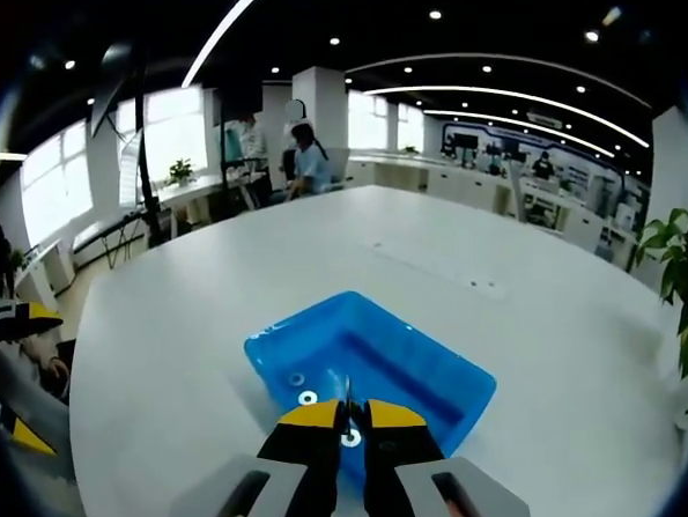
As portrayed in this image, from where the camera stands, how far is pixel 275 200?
2.23m

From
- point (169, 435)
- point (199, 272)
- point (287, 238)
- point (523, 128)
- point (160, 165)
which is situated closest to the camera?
point (169, 435)

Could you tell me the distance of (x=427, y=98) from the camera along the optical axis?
15.410 ft

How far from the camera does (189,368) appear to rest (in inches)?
8.27

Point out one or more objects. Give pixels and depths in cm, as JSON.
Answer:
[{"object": "container", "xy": [406, 361], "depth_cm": 20.4}]

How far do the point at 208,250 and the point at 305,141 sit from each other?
1.67m

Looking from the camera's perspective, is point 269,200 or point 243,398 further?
point 269,200

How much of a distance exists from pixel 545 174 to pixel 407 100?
3.63 metres

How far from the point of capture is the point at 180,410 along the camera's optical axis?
0.16 metres

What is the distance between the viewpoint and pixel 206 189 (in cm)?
171.3

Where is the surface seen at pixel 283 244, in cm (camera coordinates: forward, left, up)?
(49.9, 12.5, 3.0)

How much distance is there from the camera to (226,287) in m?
0.36

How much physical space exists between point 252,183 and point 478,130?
535.3 cm

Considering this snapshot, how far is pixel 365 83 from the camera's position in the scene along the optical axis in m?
4.03

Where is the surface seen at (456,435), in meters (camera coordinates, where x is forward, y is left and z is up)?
(0.108, -0.068, -0.106)

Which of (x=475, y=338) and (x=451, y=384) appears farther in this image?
(x=475, y=338)

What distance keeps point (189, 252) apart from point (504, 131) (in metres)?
6.25

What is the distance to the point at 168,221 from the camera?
5.203 ft
